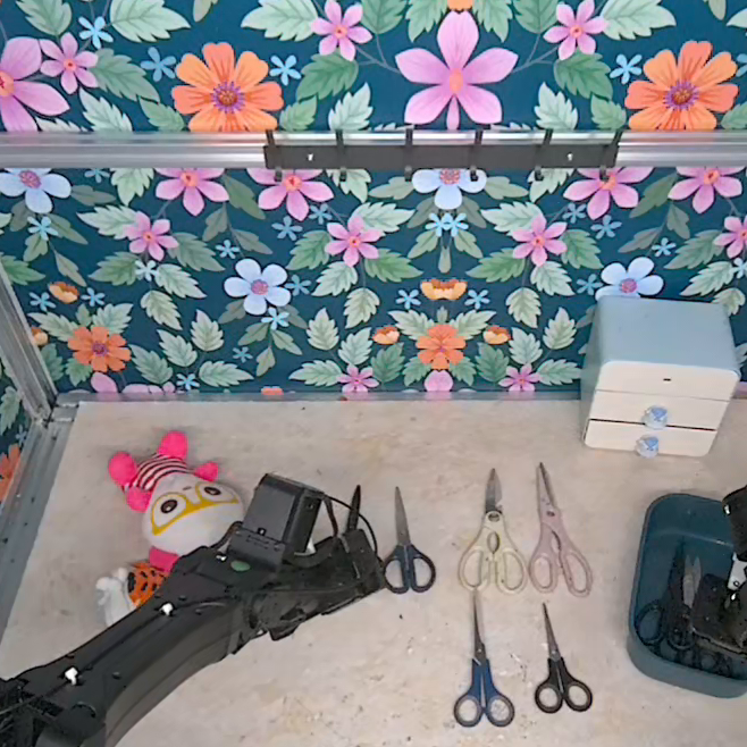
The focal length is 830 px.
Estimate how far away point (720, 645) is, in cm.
82.3
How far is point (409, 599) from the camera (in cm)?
101.2
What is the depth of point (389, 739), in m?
0.907
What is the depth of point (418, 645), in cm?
97.6
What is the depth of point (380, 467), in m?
1.154
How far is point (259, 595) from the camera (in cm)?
65.9
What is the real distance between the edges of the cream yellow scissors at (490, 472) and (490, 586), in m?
0.166
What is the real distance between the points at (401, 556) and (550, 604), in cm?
19.3
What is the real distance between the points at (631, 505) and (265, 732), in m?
0.551
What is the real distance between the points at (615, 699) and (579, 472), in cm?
33.6
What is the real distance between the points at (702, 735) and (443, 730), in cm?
28.6
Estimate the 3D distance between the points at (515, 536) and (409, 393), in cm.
30.9
